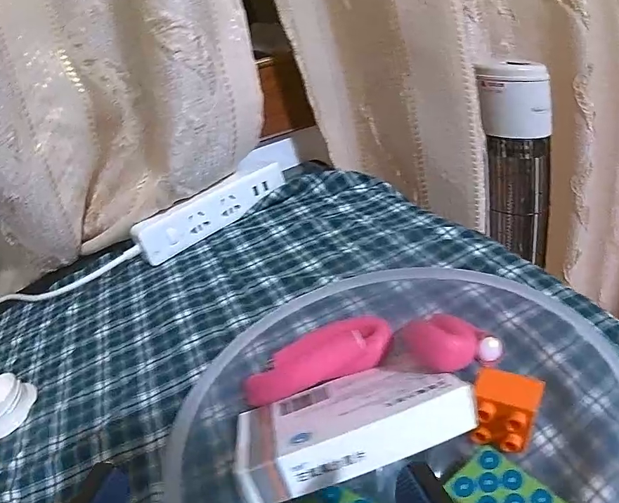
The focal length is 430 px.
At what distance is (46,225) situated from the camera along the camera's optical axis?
1.403 ft

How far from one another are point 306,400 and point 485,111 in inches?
18.63

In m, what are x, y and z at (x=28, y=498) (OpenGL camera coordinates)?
(-0.178, -0.148, -0.198)

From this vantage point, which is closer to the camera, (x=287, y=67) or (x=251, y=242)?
(x=251, y=242)

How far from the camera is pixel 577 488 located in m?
0.148

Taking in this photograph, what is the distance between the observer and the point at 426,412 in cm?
16.0

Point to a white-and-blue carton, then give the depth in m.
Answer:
(353, 427), 0.160 m

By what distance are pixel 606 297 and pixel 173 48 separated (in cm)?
119.9

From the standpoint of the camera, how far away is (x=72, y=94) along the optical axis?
415 mm

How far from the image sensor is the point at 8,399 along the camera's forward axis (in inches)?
10.44

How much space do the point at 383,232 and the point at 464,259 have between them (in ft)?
0.286

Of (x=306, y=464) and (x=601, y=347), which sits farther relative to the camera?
(x=601, y=347)

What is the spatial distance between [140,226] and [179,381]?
0.221m

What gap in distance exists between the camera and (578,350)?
0.651 ft

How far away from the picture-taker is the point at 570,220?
750 mm

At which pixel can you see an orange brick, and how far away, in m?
[507,406], 0.165 m

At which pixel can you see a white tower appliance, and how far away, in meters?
(514, 139), 0.531 meters

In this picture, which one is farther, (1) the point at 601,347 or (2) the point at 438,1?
(2) the point at 438,1

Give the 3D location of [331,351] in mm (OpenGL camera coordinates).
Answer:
(11, -48, -206)

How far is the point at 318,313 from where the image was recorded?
10.33 inches
